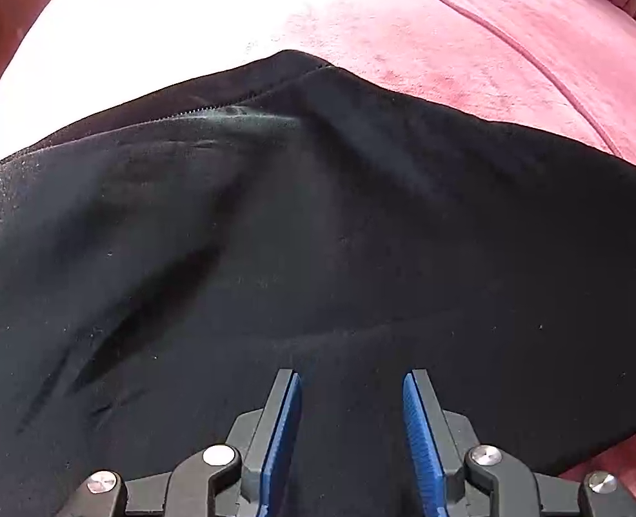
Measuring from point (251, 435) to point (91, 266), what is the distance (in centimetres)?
11.9

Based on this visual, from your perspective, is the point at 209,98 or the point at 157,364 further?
the point at 209,98

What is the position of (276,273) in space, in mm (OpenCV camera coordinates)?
(-18, 7, 170)

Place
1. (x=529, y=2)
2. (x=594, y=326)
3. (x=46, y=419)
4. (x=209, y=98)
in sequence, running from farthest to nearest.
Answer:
(x=529, y=2), (x=209, y=98), (x=594, y=326), (x=46, y=419)

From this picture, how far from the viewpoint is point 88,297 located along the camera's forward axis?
0.15m

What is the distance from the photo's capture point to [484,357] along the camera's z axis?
15.5 centimetres

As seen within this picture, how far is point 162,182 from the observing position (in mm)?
184

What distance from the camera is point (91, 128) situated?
20.9 centimetres

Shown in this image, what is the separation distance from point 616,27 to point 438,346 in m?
1.04

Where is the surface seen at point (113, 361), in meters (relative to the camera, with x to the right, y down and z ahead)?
(-0.082, 0.040, 0.141)

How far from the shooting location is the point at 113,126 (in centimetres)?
20.9

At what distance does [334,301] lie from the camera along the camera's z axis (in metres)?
0.17

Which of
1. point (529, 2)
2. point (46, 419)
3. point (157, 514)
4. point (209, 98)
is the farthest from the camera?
point (529, 2)

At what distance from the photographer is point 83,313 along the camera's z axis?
0.15 m

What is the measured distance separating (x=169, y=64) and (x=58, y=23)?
22.3cm

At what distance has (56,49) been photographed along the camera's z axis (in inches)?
11.17

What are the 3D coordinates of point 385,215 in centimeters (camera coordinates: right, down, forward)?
(3.3, -2.1, 19.1)

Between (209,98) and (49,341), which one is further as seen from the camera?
(209,98)

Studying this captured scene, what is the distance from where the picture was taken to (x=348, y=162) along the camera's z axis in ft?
0.67

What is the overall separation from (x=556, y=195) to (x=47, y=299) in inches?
11.04

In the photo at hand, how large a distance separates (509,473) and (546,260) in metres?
0.15

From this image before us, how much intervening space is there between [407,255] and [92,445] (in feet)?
0.52

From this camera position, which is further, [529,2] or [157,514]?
[529,2]
